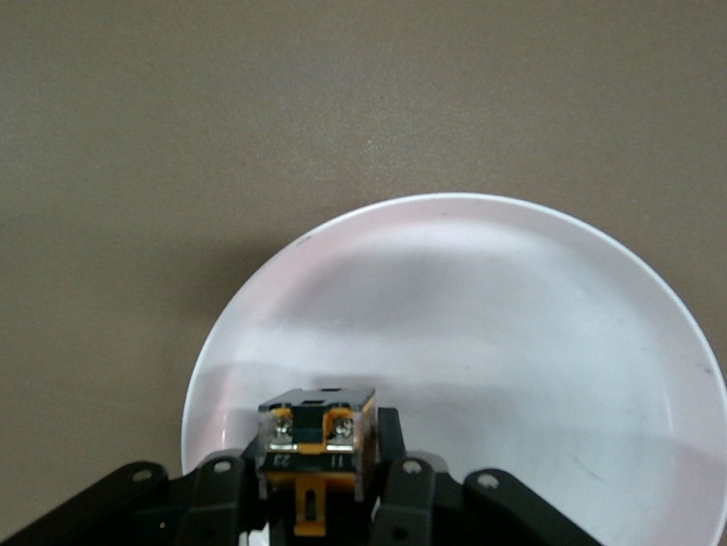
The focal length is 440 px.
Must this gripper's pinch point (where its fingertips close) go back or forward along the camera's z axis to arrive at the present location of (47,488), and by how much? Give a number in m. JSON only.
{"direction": "forward", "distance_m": 0.019}

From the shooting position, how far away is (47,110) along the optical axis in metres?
0.164

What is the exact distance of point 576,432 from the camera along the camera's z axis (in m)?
0.158

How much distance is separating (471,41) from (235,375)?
14.3 centimetres

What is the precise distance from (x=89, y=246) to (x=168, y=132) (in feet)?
0.178

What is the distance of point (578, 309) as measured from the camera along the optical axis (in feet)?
0.487

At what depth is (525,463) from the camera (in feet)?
0.526

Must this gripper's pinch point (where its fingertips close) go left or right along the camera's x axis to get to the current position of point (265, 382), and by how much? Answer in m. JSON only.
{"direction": "left", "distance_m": 0.026}

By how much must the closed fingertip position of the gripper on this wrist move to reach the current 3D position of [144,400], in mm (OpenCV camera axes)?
(-78, -9, 11)

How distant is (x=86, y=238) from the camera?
168 mm

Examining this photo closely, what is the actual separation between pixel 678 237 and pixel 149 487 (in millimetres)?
180

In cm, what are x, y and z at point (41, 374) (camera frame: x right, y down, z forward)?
(-13.2, 4.1, 17.7)

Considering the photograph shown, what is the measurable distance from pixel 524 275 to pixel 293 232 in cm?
8.3

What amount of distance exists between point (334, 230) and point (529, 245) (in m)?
0.064

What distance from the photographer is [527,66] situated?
0.149 metres

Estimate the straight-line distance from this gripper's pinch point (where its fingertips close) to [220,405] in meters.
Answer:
0.044

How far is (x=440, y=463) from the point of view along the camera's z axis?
16.0cm

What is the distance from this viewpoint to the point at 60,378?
17.6 cm

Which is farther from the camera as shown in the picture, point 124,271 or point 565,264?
point 124,271

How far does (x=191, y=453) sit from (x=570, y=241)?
14.8 cm

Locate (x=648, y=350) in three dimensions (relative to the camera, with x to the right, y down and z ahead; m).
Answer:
(0.094, 0.025, 0.145)

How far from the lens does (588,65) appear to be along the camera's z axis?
148 mm

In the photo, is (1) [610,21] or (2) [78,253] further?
(2) [78,253]

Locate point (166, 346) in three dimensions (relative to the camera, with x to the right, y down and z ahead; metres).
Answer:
(-0.078, 0.028, 0.171)
